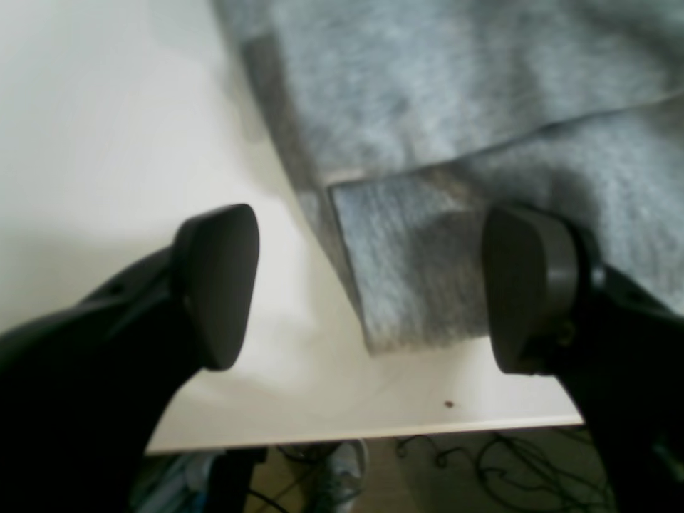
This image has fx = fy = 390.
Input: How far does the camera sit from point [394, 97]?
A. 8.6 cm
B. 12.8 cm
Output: B.
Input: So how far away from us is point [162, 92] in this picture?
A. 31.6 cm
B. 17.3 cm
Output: B.
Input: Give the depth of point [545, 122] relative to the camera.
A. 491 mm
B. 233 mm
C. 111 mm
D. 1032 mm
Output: C.
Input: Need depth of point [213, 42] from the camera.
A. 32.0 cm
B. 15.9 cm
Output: B.
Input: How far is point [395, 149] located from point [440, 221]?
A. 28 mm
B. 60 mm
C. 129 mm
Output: A.
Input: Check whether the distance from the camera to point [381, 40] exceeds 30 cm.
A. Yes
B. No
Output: B.
